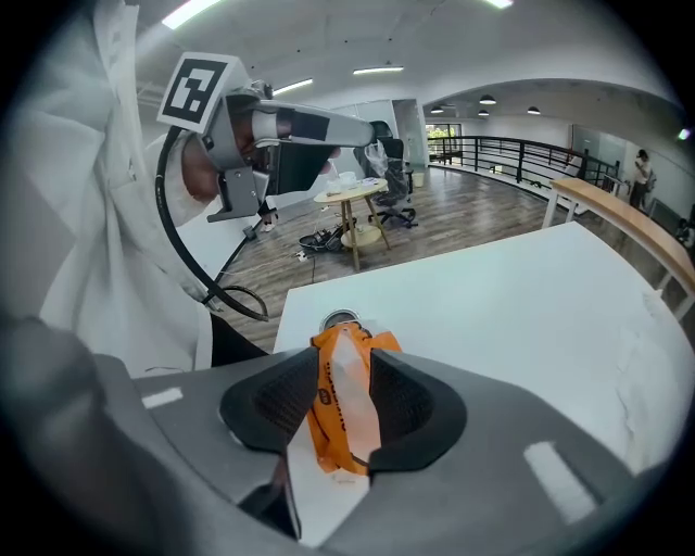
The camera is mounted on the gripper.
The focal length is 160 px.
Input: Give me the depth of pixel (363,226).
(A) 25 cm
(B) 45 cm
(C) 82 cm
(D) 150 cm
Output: (D) 150 cm
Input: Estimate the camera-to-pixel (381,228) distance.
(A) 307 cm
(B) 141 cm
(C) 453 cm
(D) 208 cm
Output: (B) 141 cm
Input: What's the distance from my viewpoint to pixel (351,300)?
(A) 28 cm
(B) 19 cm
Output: (A) 28 cm
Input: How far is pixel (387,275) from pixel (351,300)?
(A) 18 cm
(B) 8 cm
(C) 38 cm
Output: (B) 8 cm
